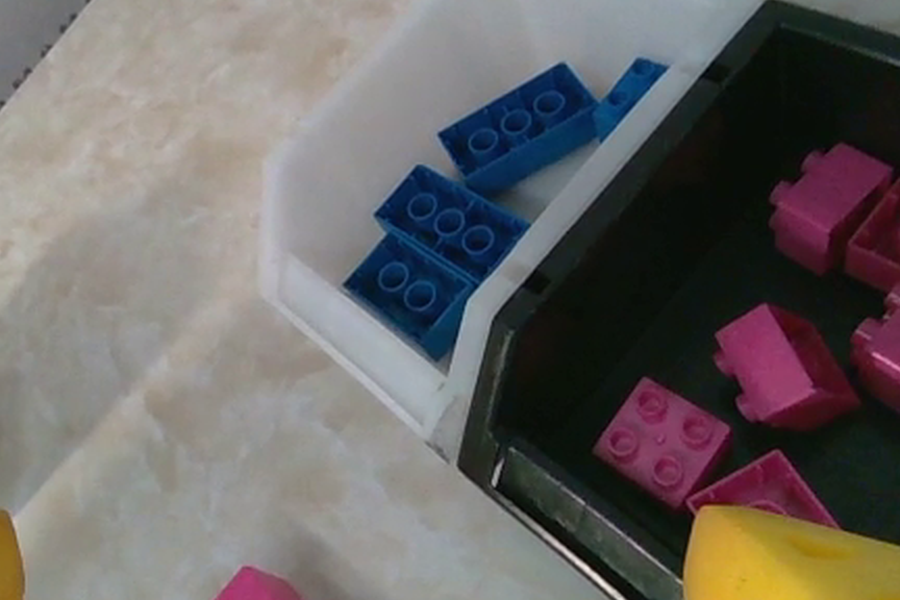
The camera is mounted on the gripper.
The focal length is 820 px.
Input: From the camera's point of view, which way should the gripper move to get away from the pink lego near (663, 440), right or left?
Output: left
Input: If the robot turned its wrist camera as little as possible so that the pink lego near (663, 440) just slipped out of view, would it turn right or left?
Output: left
